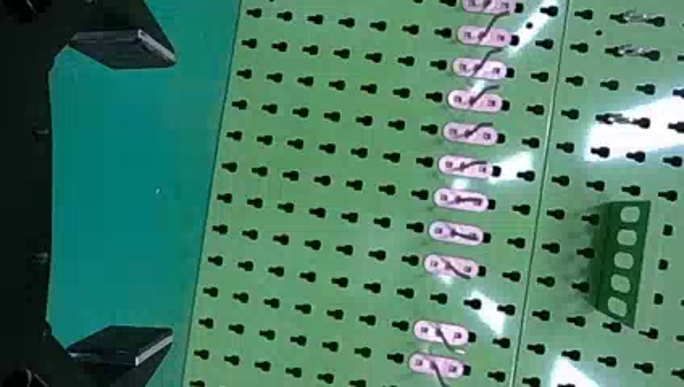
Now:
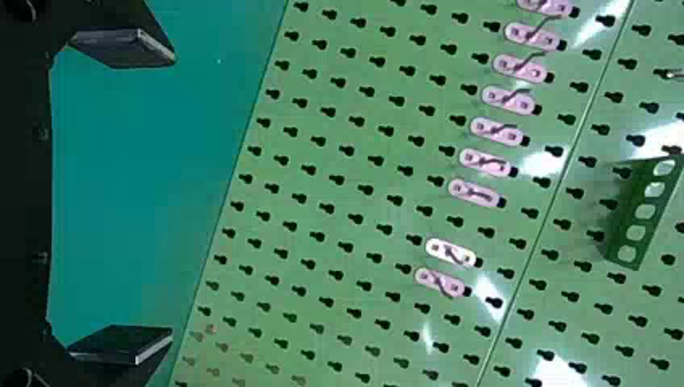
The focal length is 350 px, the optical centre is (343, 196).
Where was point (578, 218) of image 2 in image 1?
[560, 272]
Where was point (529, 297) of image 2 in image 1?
[531, 363]
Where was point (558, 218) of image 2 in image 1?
[541, 276]
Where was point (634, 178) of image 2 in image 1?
[604, 222]
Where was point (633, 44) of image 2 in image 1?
[570, 94]
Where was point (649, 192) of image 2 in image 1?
[622, 240]
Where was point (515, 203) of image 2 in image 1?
[495, 269]
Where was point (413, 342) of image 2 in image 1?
out of view
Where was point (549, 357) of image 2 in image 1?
out of view
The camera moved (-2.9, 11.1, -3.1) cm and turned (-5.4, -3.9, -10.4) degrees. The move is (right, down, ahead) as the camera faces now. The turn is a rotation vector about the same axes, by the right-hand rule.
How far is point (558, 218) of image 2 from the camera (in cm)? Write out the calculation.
Same point in image 1: (541, 276)
Lens distortion: small
Corrected for the turn = (541, 276) rotated by (5.4, 3.9, 10.4) degrees = (553, 282)
Disparity in y = 282 - 218 = 64 px
Pixels from centre = 282 - 196 = 86 px
Depth = (focal length · move down - pixels from centre · move ahead) / disparity = (350 · 11.1 - 86 · (-3.1)) / 64 = (3885 - (-266.6)) / 64 = 4151.6 / 64 = 64.9 cm
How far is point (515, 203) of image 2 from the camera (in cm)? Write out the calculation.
Same point in image 1: (495, 269)
Lens distortion: small
Corrected for the turn = (495, 269) rotated by (5.4, 3.9, 10.4) degrees = (508, 266)
Disparity in y = 266 - 203 = 63 px
Pixels from centre = 266 - 196 = 70 px
Depth = (focal length · move down - pixels from centre · move ahead) / disparity = (350 · 11.1 - 70 · (-3.1)) / 63 = (3885 - (-217)) / 63 = 4102 / 63 = 65.1 cm
